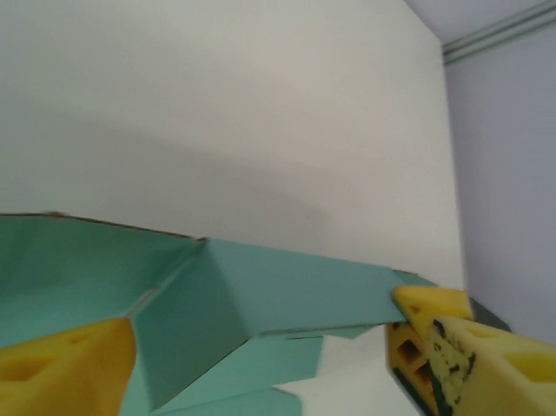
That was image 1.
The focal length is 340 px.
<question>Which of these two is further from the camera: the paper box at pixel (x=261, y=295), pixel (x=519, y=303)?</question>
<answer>pixel (x=519, y=303)</answer>
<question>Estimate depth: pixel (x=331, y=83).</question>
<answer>36.1 cm</answer>
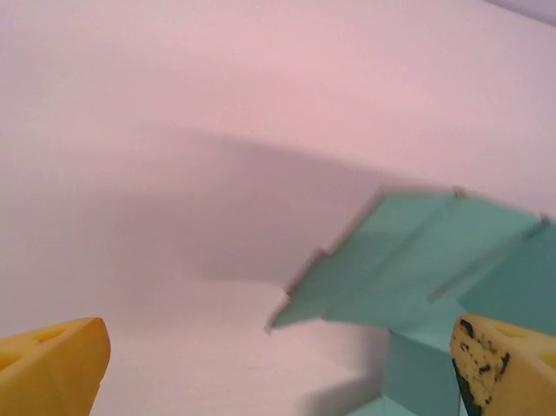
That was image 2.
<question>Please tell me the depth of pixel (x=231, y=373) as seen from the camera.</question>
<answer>19.0 cm</answer>
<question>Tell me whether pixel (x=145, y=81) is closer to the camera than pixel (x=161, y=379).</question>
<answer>no</answer>
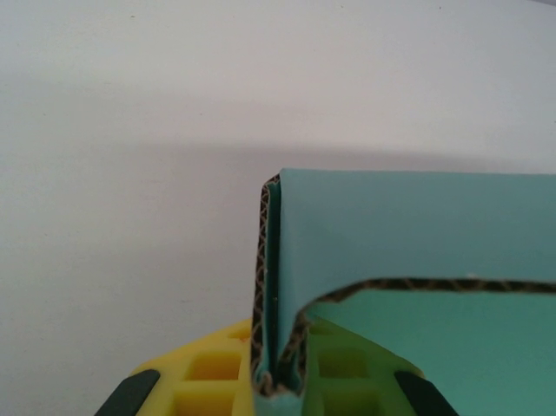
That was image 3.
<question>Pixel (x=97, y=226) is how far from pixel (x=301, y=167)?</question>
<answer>11.8 cm</answer>
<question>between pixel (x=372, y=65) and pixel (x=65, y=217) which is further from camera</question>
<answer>pixel (x=372, y=65)</answer>
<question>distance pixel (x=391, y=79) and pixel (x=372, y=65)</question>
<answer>2.0 cm</answer>
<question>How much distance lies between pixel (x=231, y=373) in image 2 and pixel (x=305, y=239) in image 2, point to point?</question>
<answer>9.7 cm</answer>
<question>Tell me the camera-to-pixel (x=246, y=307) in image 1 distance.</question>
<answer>10.9 cm</answer>
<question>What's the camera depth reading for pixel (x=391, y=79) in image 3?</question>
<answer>28.3 cm</answer>
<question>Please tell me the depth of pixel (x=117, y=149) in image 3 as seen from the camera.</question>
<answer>18.5 cm</answer>
